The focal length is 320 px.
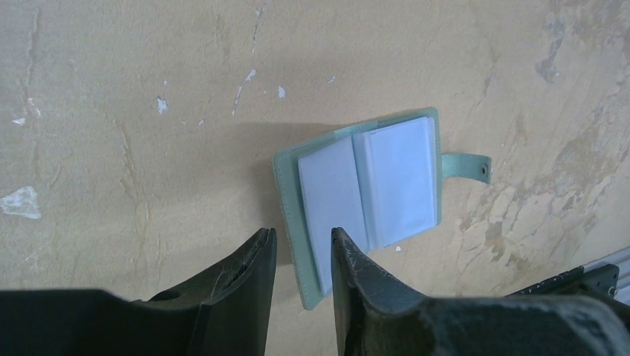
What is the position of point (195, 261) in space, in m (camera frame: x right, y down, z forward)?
(-0.080, 0.052, 0.205)

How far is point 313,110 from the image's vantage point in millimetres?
216

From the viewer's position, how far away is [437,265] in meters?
0.30

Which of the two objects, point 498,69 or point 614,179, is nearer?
point 498,69

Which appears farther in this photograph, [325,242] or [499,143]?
[499,143]

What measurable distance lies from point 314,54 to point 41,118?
0.15 m

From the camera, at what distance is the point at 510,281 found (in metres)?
0.36

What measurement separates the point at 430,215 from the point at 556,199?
20.5cm

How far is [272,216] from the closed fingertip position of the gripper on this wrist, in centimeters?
7.6

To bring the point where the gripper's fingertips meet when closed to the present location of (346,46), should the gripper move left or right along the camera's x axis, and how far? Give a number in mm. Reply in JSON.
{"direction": "right", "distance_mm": 26}

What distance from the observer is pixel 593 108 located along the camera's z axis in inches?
13.86

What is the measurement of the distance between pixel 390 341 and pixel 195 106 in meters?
0.18

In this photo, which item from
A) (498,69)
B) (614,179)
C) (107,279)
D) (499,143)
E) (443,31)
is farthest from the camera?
(614,179)

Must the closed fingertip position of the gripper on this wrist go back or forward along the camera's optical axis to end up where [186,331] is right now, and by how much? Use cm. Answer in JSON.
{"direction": "back", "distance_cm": 10.2}

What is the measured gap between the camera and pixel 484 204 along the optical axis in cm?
31.1

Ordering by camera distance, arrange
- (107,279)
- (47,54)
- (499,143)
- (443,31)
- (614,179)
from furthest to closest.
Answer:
(614,179)
(499,143)
(443,31)
(107,279)
(47,54)

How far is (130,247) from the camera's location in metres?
0.19

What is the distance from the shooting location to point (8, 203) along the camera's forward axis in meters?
0.16

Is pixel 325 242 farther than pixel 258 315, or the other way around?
pixel 325 242

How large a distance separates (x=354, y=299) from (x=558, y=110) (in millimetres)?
365

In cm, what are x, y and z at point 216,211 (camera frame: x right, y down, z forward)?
(-6.6, 1.9, 20.4)

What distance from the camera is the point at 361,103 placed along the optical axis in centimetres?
23.0

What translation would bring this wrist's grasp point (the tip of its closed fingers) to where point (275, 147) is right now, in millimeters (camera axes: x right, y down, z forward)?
(-22, -47, 63)

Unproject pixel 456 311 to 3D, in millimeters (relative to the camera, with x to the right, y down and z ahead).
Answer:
(14, 13, 32)

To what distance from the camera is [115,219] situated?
0.592 feet

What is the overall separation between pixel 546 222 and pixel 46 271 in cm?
45.1
